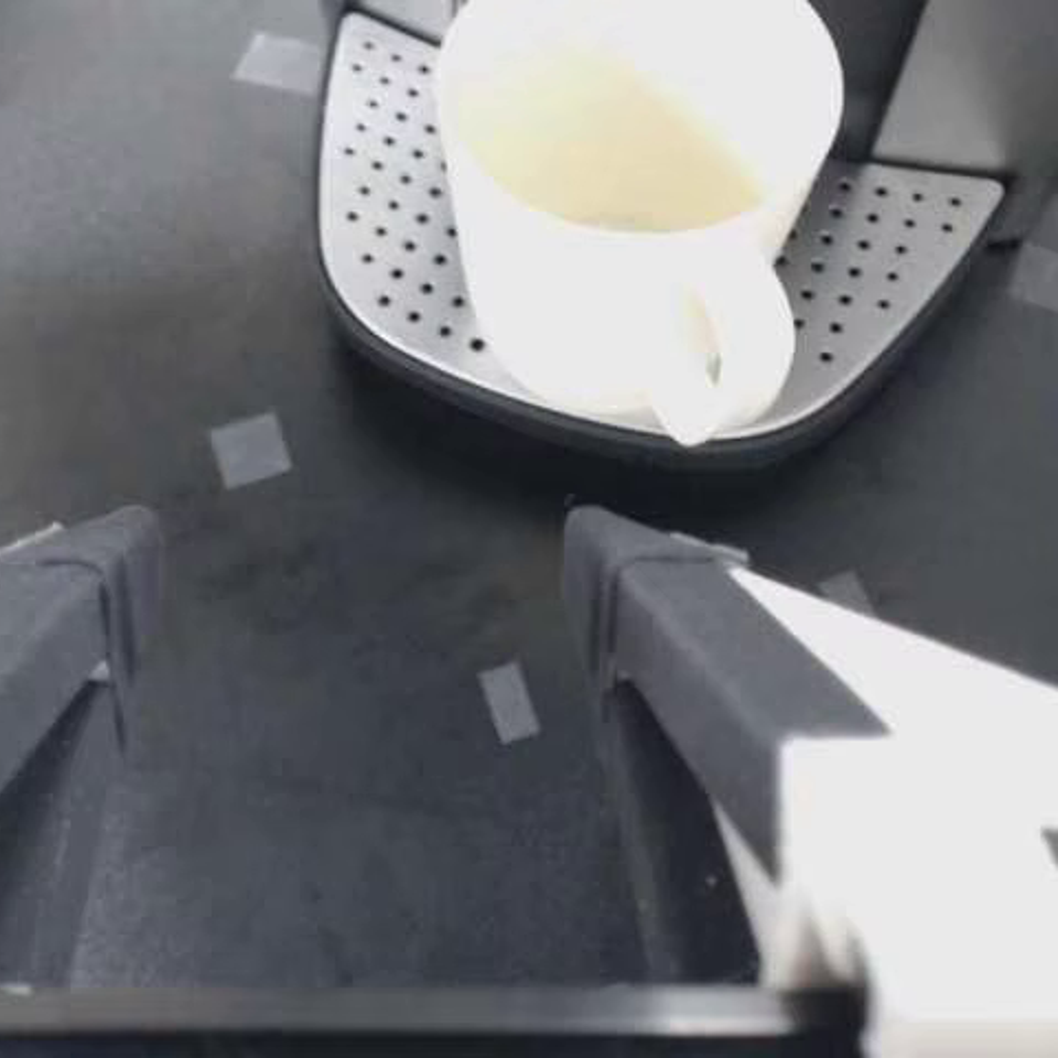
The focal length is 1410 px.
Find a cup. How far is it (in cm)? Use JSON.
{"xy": [640, 144], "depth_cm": 34.4}
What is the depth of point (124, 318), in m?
0.409
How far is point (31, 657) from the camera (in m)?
0.087
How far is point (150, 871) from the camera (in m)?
0.344
